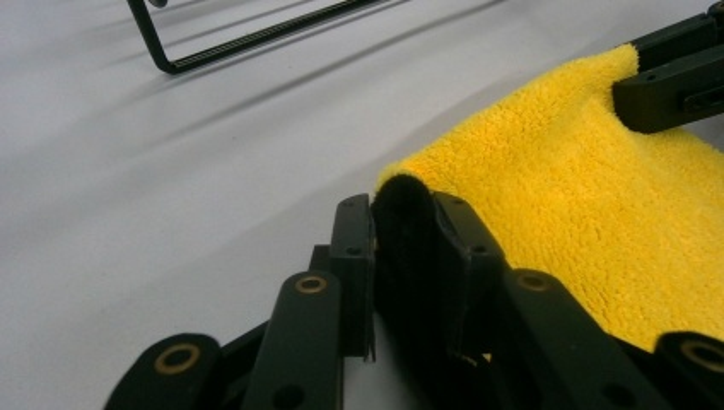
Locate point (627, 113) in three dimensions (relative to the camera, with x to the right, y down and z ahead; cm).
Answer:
(9.7, -3.4, 13.5)

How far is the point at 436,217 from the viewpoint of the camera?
0.285 ft

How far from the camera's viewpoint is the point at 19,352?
88 millimetres

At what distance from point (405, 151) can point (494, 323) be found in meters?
0.078

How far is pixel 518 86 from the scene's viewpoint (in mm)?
165

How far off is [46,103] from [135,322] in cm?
8.0

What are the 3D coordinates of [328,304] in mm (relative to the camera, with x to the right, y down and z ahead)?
(-6, 17, 64)

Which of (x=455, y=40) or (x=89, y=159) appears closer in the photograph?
(x=89, y=159)

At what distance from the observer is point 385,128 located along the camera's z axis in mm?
139

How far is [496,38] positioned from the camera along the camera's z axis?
0.584 feet

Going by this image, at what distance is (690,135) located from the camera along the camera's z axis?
0.483 feet

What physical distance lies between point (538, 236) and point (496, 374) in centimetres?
4.5

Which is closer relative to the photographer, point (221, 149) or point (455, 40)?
point (221, 149)

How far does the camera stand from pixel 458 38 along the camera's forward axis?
0.173 metres

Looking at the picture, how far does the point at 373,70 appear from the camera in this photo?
0.152 meters

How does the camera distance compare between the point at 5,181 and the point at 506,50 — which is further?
the point at 506,50

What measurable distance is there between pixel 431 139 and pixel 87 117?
117mm

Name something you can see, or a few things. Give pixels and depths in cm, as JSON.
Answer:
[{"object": "towel", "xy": [579, 205], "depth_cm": 10.7}]
